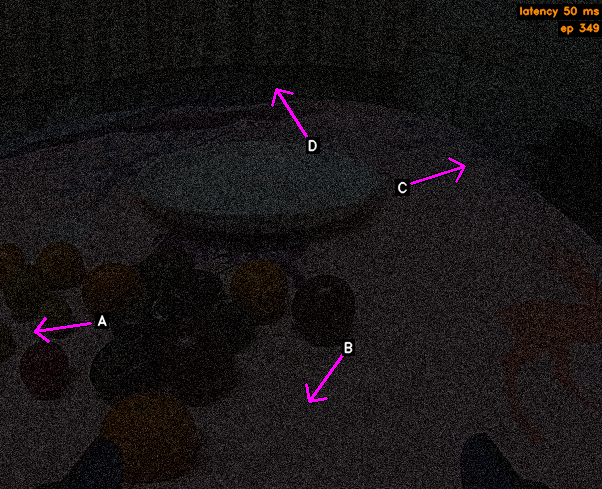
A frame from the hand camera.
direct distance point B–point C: 499 mm.
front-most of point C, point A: Point A.
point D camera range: 1301 mm.
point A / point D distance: 1195 mm.
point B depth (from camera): 207 mm.
